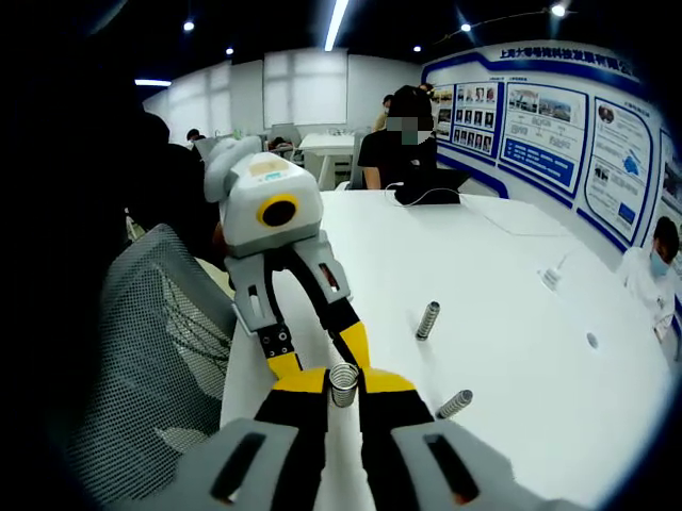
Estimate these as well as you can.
Q1. Is the gap between the camera and point (301, 116) smaller than 5 m?
(A) Yes (B) No
A1. A

Q2. Is the gap between the camera and point (463, 174) smaller than 1.4 m?
(A) No (B) Yes
A2. B

Q3. Is the gap between the camera and point (255, 412) smaller than 0.1 m?
(A) Yes (B) No
A3. B

Q4. Is the gap between the camera and point (330, 278) smaller than 0.3 m?
(A) Yes (B) No
A4. A

